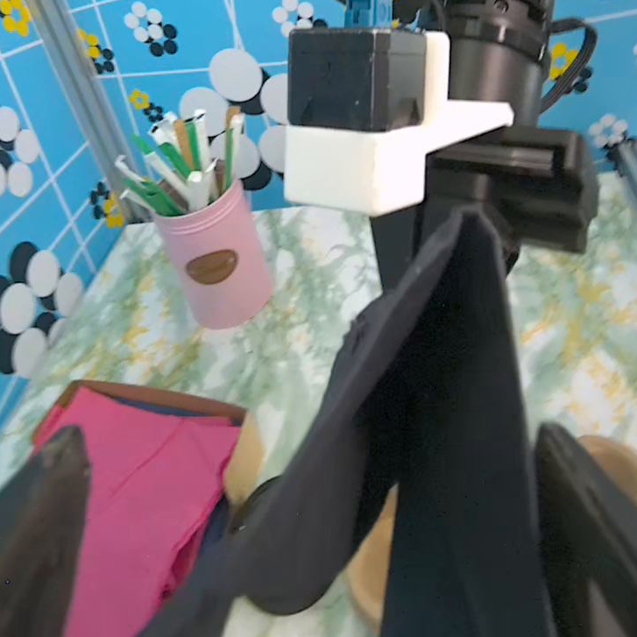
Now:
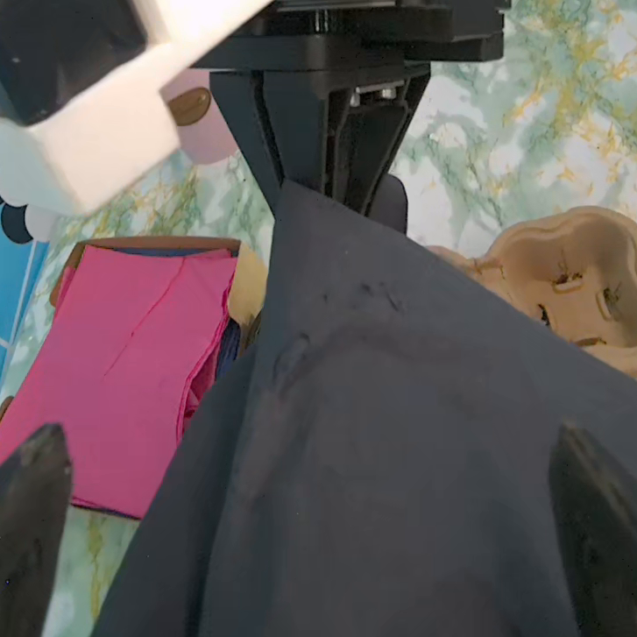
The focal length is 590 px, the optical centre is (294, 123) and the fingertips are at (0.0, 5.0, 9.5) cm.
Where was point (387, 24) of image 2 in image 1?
[517, 190]
